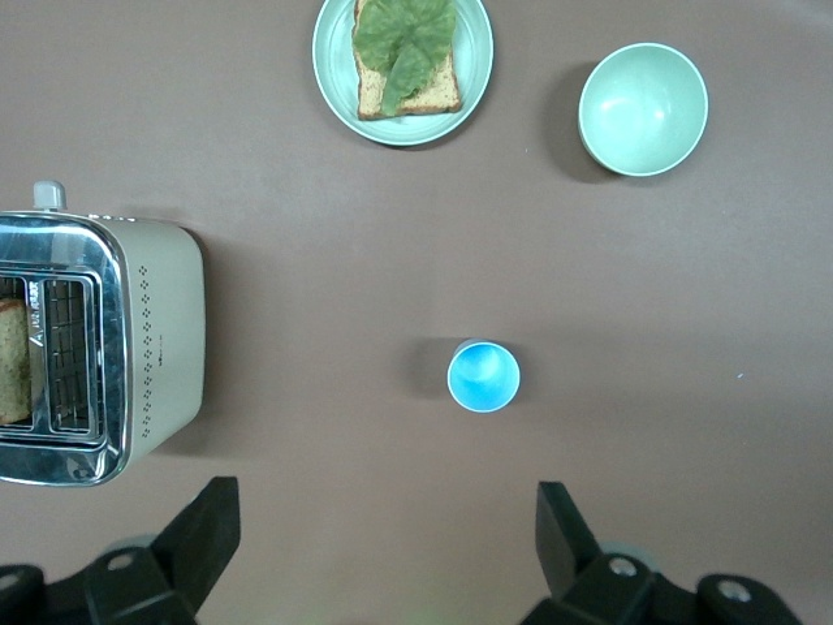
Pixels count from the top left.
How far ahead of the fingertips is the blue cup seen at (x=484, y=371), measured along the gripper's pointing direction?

43.9 cm

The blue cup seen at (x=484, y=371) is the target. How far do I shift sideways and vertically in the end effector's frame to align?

right 8.6 cm, down 4.0 cm

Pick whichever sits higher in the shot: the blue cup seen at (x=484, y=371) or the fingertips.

the blue cup seen at (x=484, y=371)

